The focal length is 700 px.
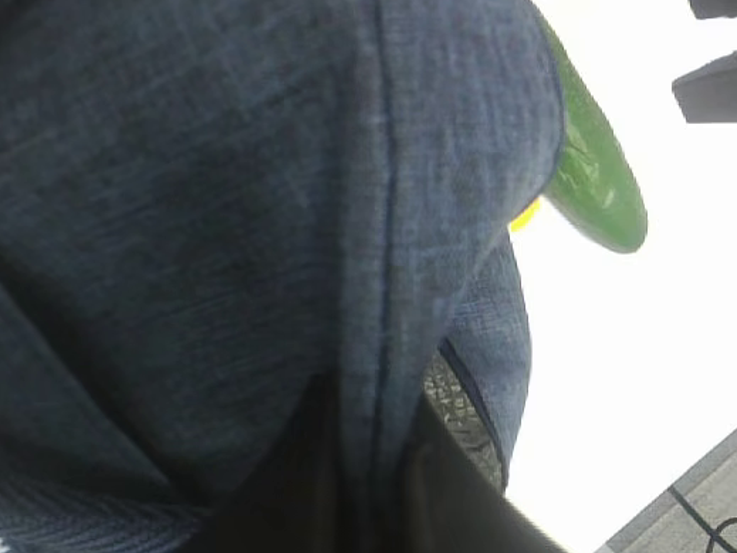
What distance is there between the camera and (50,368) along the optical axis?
12.0cm

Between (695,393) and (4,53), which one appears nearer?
(4,53)

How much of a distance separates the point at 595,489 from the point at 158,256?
36.9cm

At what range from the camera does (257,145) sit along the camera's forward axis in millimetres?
106

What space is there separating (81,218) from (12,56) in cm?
2.6

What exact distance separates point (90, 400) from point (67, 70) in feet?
0.184

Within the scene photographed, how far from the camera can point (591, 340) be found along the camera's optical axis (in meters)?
0.407

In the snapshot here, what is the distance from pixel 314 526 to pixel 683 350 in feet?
1.348

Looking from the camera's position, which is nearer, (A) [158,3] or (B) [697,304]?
(A) [158,3]

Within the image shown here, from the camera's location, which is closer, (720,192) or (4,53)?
(4,53)

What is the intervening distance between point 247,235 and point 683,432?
40.7 centimetres

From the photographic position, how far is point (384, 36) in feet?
0.312

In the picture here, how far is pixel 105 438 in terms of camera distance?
0.125 metres

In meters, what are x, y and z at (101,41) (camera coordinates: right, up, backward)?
(-0.040, 0.035, -0.102)

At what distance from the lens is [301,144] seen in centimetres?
10.5

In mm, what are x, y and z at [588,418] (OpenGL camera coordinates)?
(126, -81, -411)

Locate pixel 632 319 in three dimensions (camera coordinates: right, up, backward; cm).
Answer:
(15.5, -2.5, -41.8)

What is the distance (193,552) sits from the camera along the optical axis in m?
0.070

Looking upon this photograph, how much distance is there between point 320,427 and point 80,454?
0.054 m

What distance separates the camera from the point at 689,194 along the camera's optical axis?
0.427 meters

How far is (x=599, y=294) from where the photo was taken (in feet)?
1.334
